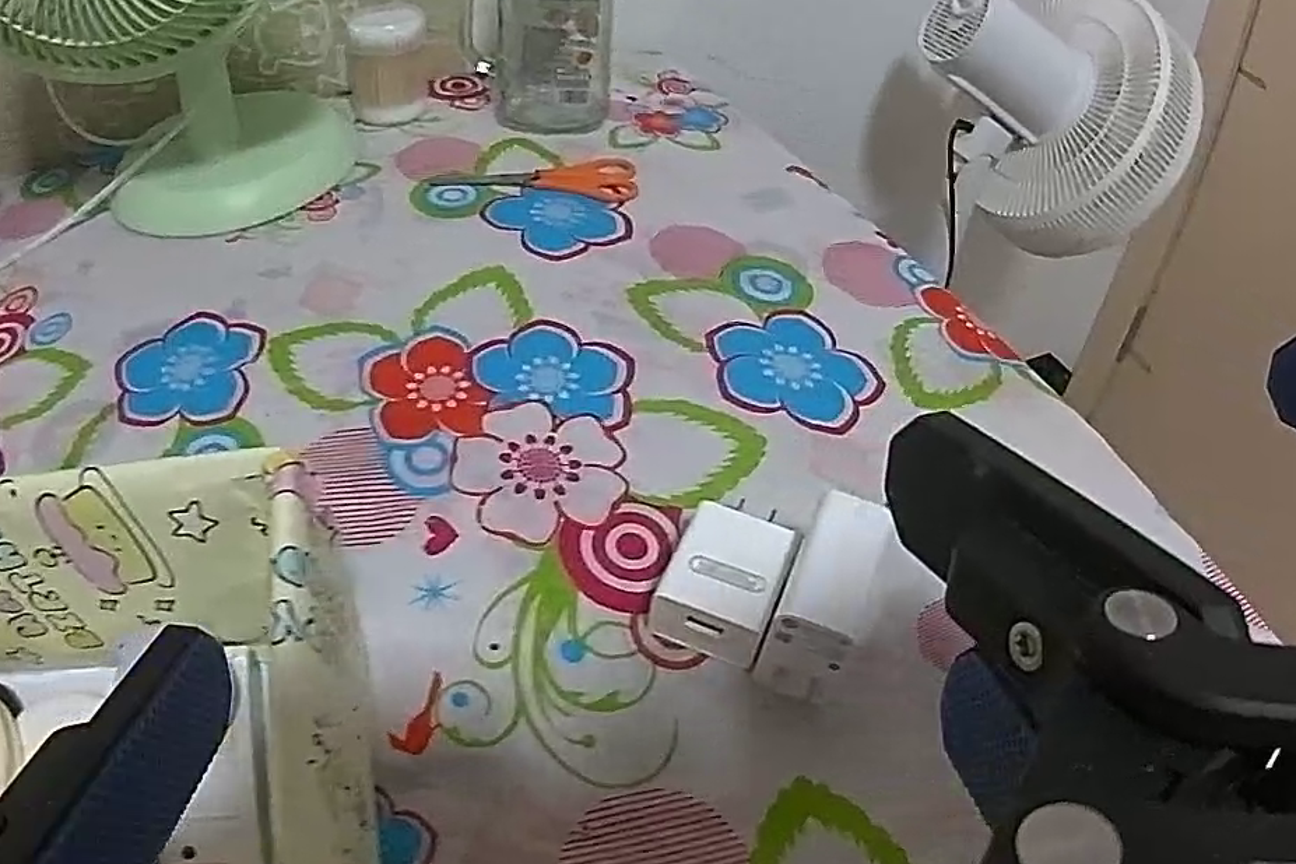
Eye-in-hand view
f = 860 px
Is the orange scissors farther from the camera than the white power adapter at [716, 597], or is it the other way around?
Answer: the orange scissors
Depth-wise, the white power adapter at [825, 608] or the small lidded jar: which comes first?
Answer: the white power adapter
